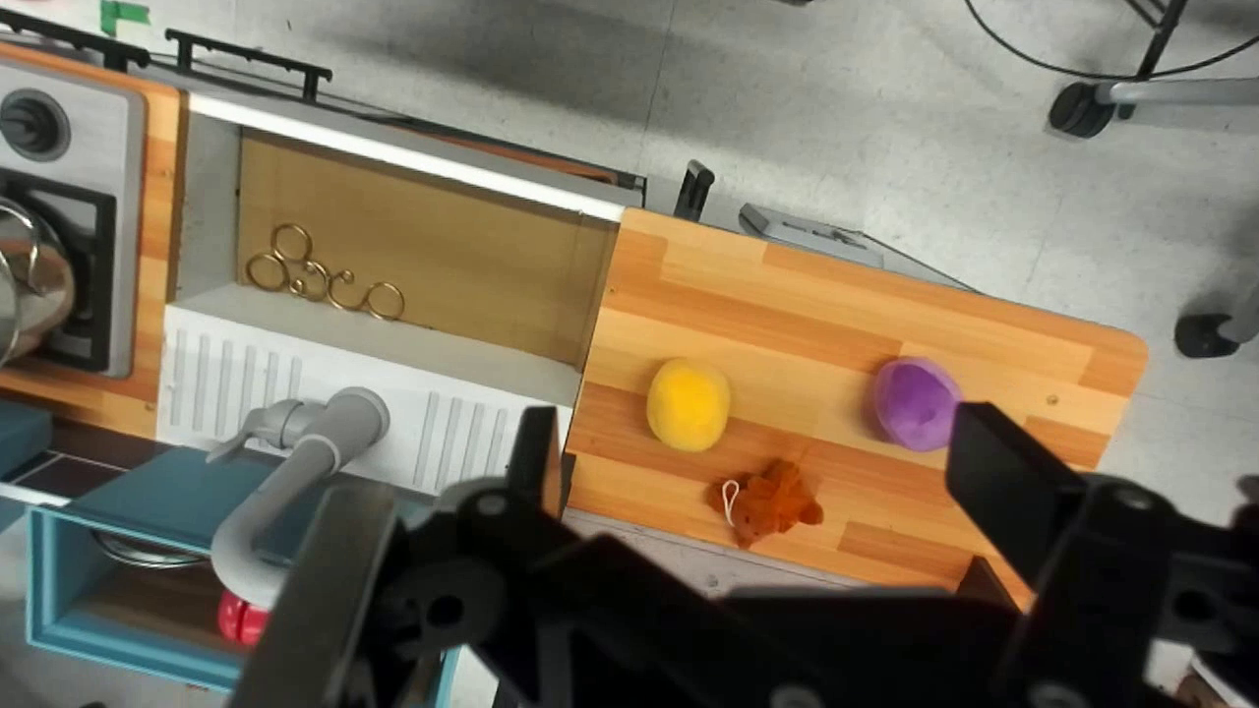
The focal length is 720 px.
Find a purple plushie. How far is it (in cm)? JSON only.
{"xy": [918, 403], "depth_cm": 49.0}
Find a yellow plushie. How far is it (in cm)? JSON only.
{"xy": [689, 403], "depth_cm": 51.0}
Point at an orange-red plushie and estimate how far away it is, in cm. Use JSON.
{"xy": [767, 503], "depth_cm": 54.0}
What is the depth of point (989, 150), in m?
1.030
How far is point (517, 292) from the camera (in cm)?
63.8
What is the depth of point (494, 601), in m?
0.116
